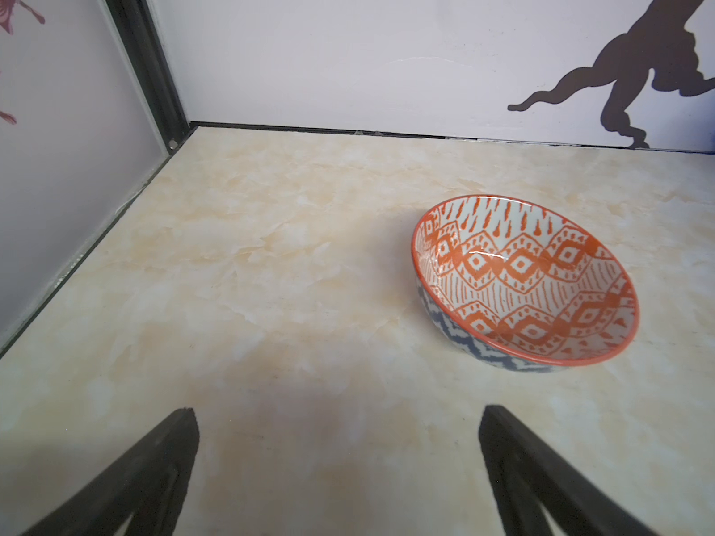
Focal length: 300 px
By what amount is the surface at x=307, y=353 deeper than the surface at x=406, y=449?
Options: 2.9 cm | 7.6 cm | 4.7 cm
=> 2.9 cm
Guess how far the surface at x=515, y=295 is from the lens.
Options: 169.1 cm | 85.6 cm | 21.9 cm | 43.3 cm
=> 21.9 cm
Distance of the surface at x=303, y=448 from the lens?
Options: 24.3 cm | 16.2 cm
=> 16.2 cm
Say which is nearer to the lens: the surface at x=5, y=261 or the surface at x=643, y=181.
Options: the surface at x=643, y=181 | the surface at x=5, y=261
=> the surface at x=5, y=261
